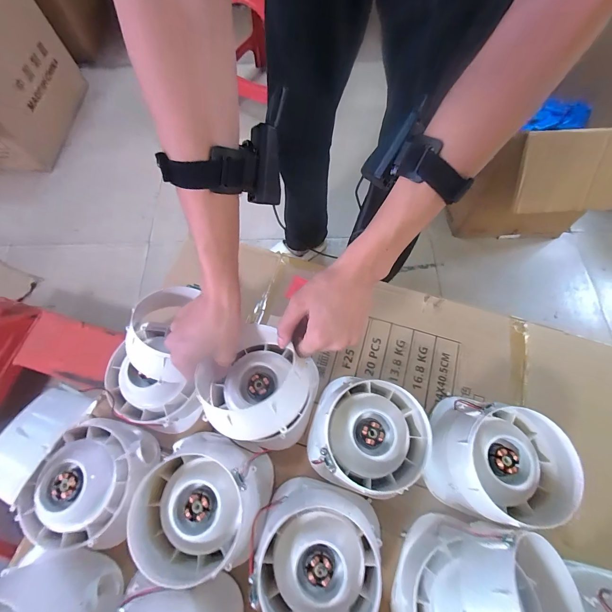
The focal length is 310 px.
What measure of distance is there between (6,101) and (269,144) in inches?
51.79

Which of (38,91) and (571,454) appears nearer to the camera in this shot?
(571,454)

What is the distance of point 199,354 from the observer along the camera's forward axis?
34.2 centimetres

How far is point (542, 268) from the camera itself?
1.042 m

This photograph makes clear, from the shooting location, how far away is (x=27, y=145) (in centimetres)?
111.8

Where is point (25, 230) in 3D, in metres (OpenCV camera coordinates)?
(-1.038, -0.279, 1.143)

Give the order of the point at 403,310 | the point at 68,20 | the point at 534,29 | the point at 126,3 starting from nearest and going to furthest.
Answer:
the point at 126,3, the point at 534,29, the point at 403,310, the point at 68,20

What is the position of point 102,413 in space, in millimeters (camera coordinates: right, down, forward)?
(-285, 151, 434)

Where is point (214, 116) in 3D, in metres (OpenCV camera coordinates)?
(-0.069, -0.142, 0.232)

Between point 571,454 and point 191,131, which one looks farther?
point 571,454

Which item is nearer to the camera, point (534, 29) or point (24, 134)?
point (534, 29)

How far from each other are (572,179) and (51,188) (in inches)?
68.12

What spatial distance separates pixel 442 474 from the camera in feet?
1.212

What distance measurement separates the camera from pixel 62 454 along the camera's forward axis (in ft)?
1.212

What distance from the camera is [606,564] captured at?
0.365 metres

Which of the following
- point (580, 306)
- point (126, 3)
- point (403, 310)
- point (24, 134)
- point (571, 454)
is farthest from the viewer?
point (24, 134)

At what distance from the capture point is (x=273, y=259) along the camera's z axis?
0.520m

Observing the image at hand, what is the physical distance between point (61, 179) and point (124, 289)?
64.3 cm

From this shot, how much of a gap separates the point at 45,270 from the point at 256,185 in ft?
3.792

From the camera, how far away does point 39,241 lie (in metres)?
1.140

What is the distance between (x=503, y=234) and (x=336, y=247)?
0.581m

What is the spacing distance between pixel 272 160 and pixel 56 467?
41.8cm

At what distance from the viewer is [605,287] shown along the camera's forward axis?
1033 millimetres
